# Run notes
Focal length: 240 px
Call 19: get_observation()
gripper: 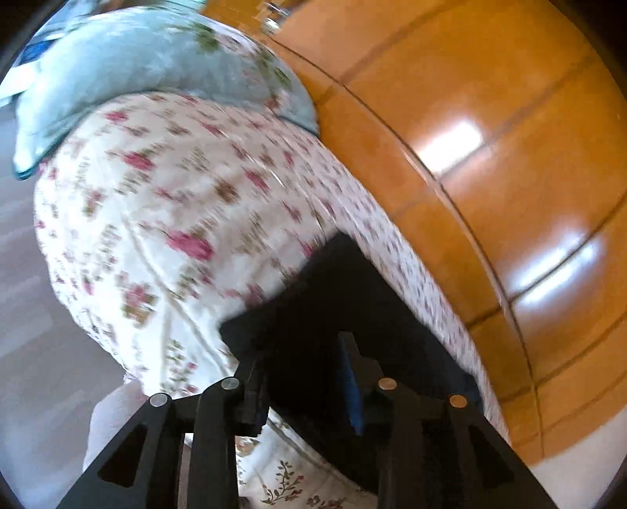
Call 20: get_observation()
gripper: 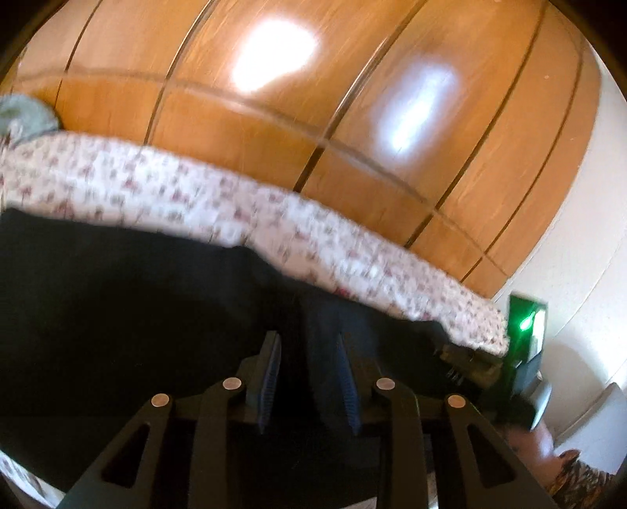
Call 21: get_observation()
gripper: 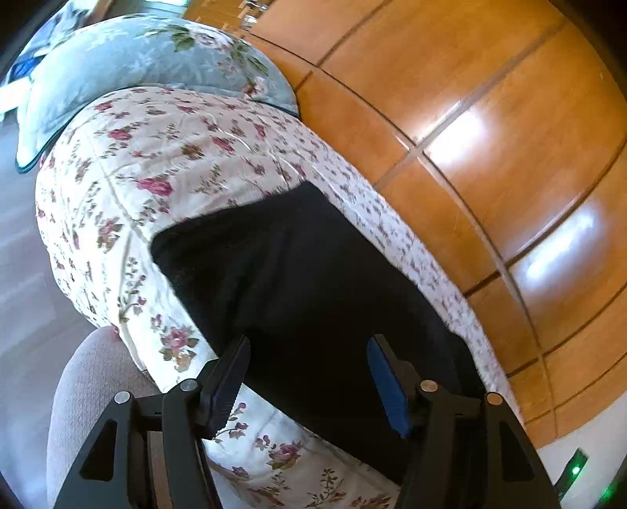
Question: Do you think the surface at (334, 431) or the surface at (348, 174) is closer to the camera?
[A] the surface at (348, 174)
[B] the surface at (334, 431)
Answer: [B] the surface at (334, 431)

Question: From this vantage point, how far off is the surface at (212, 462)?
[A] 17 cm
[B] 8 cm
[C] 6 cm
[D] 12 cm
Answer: [D] 12 cm

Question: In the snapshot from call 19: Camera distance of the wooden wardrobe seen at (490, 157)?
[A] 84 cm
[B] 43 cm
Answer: [B] 43 cm

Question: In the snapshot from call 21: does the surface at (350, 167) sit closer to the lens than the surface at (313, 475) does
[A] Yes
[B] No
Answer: [B] No

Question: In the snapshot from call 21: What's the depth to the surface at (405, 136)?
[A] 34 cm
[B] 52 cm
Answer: [B] 52 cm

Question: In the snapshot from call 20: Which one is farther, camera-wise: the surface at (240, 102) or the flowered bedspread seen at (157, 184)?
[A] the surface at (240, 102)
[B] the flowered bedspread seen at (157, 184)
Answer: [A] the surface at (240, 102)

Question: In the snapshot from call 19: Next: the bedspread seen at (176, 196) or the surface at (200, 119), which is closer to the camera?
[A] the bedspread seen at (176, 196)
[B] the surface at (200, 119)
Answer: [A] the bedspread seen at (176, 196)

